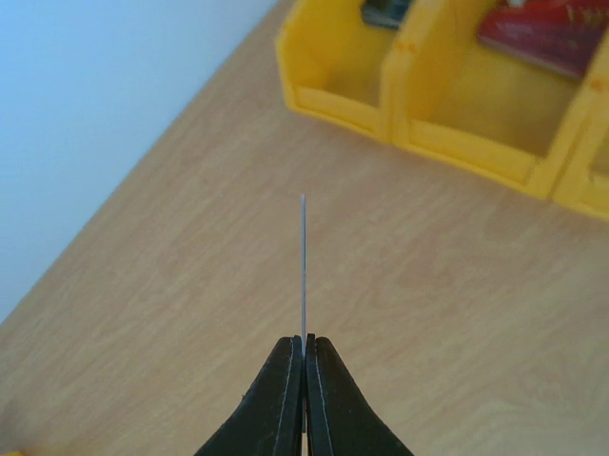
<question>Between pixel (318, 422) and pixel (536, 427), what's closest to the camera? Reply in plain English.</question>
<answer>Pixel (318, 422) is closer to the camera.</answer>
<question>Distance from camera to pixel (427, 196) minus distance to pixel (542, 245): what is it? Roughly is fine. Reply in plain English.</question>
<answer>Looks like 5 centimeters.</answer>
<question>Judging from the image, how far is pixel (70, 107) from pixel (542, 245)? Roughly is fine. Reply in plain English.</question>
<answer>49 centimeters</answer>
<question>Would pixel (70, 107) be farther from the viewpoint than pixel (42, 269)?</question>
<answer>no</answer>
<question>Pixel (90, 288) — depth? Roughly is fine. Reply in plain English.</question>
<answer>Looks like 53 centimeters.</answer>
<question>Can you measure pixel (42, 269) to pixel (90, 288)? Roughly is fine. Reply in plain English.</question>
<answer>Best guess: 14 centimeters.</answer>
<question>Please determine how far apart pixel (536, 427) and pixel (427, 196) are. Roughly is fine. Reply in plain English.</question>
<answer>Roughly 18 centimeters.</answer>
